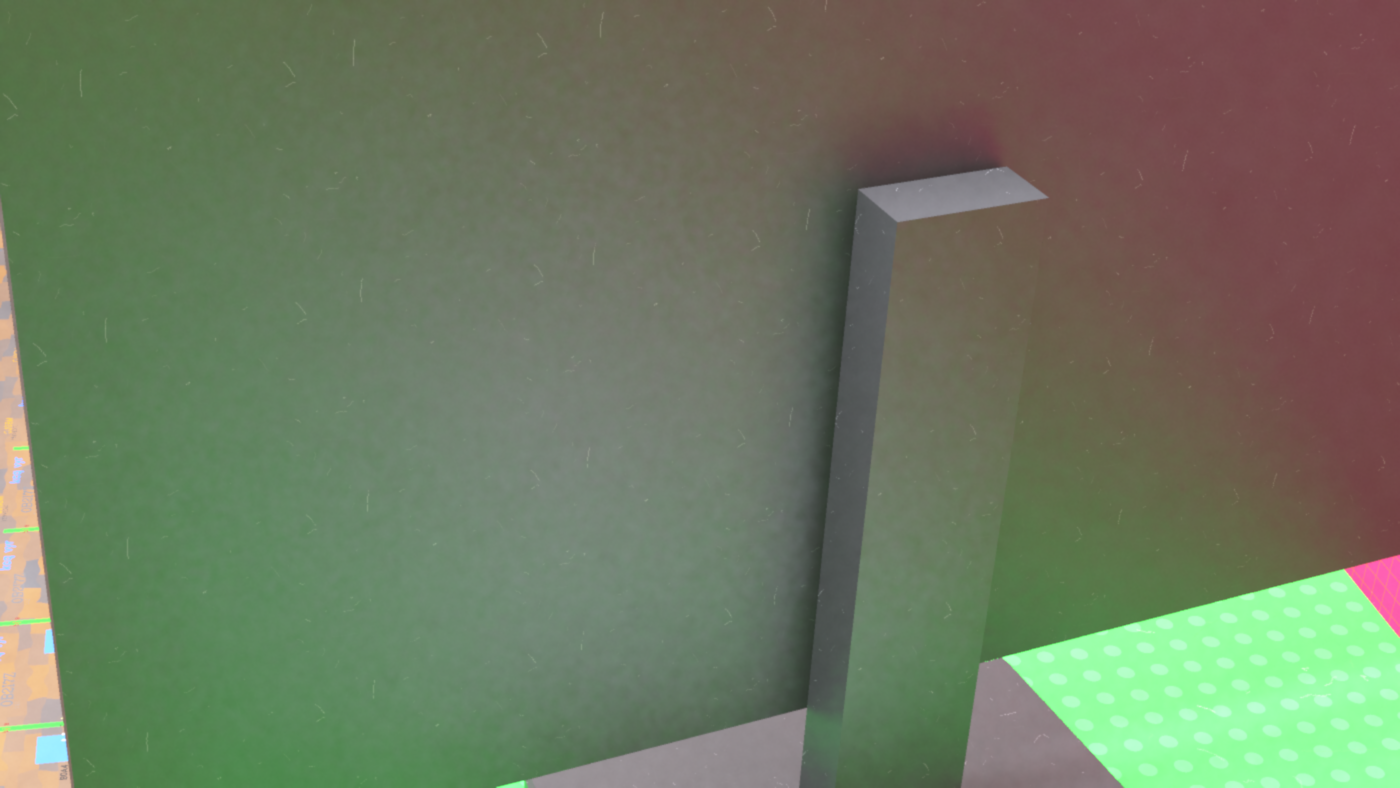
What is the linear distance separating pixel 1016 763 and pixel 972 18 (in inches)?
12.96

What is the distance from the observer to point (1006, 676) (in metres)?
0.898

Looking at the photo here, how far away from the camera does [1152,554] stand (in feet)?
2.676

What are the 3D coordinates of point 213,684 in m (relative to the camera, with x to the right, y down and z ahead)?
(-0.150, 0.090, 0.656)

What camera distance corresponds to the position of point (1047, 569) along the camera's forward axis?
794mm

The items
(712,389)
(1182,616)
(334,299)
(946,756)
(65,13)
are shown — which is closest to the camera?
(65,13)

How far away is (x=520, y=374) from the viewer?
0.649 metres

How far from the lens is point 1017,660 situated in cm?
92.4

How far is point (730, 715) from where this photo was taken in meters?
0.760

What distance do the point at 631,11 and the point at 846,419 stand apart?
0.168 m

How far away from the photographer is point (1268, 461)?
0.818 m

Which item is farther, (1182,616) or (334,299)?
(1182,616)

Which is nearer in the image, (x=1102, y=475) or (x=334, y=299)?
(x=334, y=299)

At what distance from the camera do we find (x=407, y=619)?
2.219 ft

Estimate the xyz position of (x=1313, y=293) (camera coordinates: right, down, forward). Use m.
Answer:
(0.226, -0.037, 0.783)

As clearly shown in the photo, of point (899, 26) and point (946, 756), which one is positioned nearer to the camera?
point (899, 26)

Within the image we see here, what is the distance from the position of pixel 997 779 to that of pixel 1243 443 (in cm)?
16.4

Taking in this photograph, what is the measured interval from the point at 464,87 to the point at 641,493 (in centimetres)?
16.1

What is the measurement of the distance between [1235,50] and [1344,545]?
0.249m

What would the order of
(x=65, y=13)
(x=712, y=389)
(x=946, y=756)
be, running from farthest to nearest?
(x=946, y=756) → (x=712, y=389) → (x=65, y=13)

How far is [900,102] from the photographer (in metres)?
0.661

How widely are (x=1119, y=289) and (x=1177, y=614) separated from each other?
0.268 metres

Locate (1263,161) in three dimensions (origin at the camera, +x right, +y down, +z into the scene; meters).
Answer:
(0.196, -0.081, 0.740)
